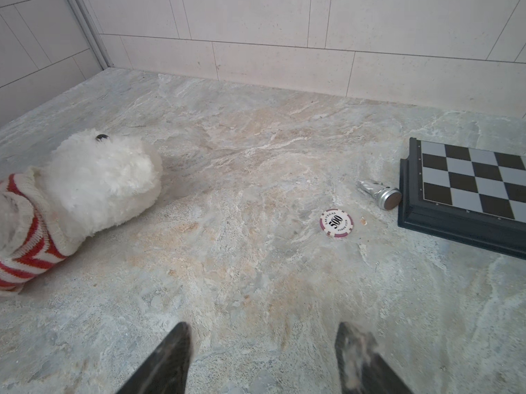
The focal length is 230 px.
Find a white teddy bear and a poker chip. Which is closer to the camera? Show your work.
White teddy bear: at (13, 227), depth ≈ 20.7 cm
Poker chip: at (337, 224), depth ≈ 29.2 cm
Comparison: 20.7 < 29.2
Closer: white teddy bear
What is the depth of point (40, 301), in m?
0.262
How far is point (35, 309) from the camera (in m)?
0.257
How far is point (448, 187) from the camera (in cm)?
27.2
